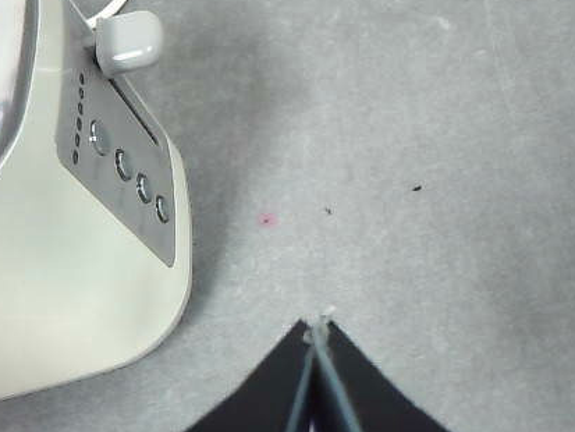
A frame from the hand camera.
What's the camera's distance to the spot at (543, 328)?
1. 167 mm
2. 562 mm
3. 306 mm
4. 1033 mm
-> 3
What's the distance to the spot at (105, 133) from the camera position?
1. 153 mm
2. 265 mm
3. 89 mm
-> 2
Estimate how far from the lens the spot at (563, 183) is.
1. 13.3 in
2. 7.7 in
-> 1
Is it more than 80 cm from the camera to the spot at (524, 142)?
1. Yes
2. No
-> 2
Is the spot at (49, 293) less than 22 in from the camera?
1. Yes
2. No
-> 1
